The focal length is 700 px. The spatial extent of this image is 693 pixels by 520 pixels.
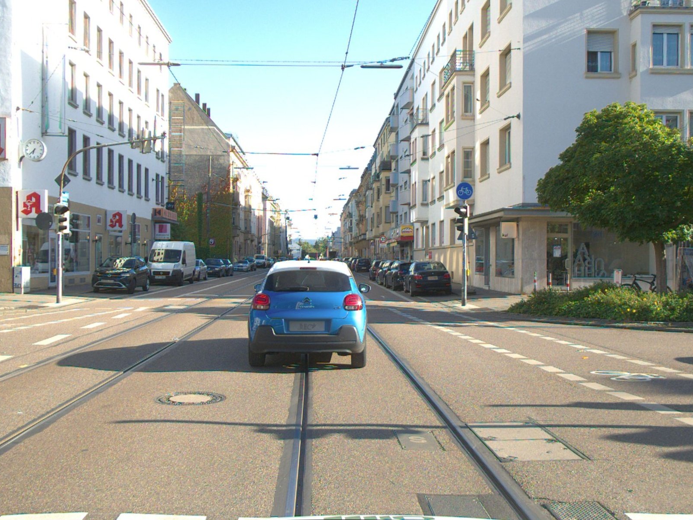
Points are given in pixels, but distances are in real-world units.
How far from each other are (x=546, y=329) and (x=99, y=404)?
11526mm

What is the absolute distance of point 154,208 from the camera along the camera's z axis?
165 ft

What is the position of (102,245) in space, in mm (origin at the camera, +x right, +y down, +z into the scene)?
(-13367, -758, 38164)

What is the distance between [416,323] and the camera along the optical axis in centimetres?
1756

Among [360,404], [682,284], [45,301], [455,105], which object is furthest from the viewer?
[455,105]

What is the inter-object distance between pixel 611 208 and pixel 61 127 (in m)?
22.8

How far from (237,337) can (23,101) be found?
63.7ft

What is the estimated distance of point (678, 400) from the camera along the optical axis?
7892mm

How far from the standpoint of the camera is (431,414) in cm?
714

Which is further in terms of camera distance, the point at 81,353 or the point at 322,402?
the point at 81,353

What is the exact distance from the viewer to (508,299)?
1029 inches

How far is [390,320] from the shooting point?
1829cm

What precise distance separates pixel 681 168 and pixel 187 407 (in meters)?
15.0

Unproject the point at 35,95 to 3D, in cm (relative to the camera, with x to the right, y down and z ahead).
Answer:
(-1300, -658, 2915)

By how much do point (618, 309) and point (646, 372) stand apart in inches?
340

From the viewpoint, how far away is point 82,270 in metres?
36.5

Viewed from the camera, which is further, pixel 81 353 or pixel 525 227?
pixel 525 227

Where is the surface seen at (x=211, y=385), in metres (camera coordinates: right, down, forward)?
(-1.67, 1.48, 8.63)

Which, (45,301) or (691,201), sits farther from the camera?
(45,301)

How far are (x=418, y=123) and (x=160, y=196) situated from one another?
21.1 meters

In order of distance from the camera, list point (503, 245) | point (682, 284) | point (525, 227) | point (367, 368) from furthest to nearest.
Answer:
point (503, 245) > point (525, 227) > point (682, 284) > point (367, 368)

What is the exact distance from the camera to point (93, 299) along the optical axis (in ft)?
89.7

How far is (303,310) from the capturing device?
30.4ft
